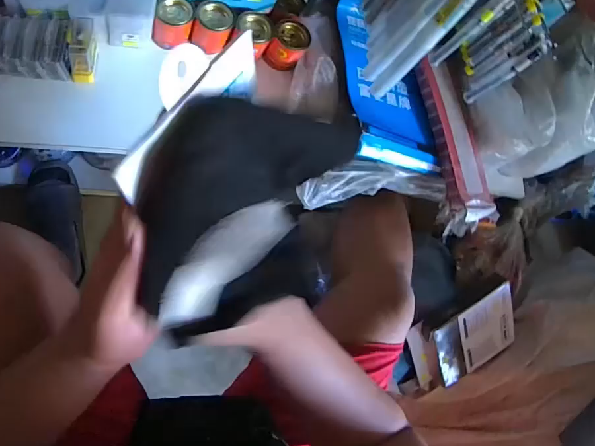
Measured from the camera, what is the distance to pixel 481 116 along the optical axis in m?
0.632

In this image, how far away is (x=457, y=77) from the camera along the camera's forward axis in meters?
0.652

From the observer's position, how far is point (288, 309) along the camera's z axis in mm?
326

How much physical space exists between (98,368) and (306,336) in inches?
6.62

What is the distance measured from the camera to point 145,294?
213mm

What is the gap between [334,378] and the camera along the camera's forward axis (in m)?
0.342

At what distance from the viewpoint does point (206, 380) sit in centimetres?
83.1

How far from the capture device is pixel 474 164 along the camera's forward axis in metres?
0.637

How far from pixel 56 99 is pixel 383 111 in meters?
0.476

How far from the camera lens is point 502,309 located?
723 millimetres

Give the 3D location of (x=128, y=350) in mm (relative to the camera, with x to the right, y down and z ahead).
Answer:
(-103, 82, 232)

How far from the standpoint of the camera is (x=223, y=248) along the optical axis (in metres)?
0.205

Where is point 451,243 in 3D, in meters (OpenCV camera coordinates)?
(0.332, 0.044, 0.827)

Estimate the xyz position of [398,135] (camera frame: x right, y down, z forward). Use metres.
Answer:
(0.156, -0.129, 0.595)
